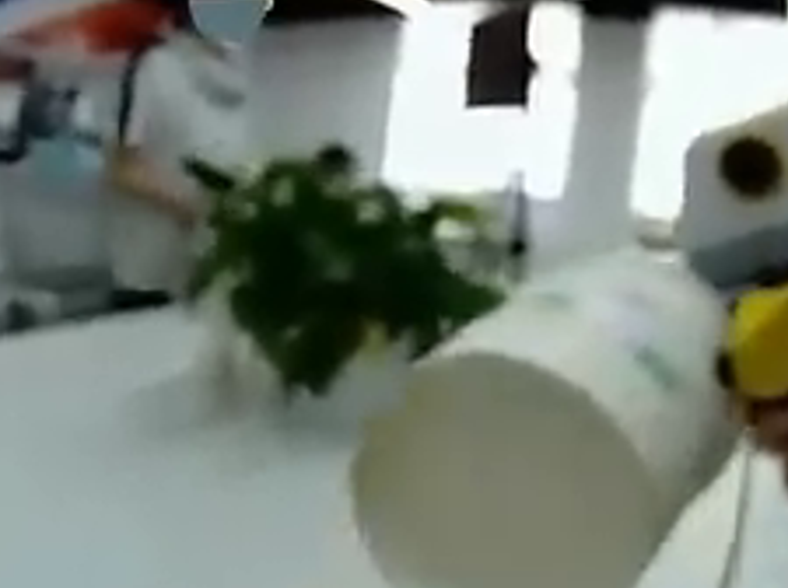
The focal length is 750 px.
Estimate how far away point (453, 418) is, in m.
0.12
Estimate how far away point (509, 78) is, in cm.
220.1
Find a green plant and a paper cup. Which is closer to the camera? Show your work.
Green plant: at (330, 267), depth ≈ 75.8 cm
Paper cup: at (541, 456), depth ≈ 11.7 cm
Depths: 11.7 < 75.8
Closer: paper cup
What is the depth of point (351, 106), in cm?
597.3
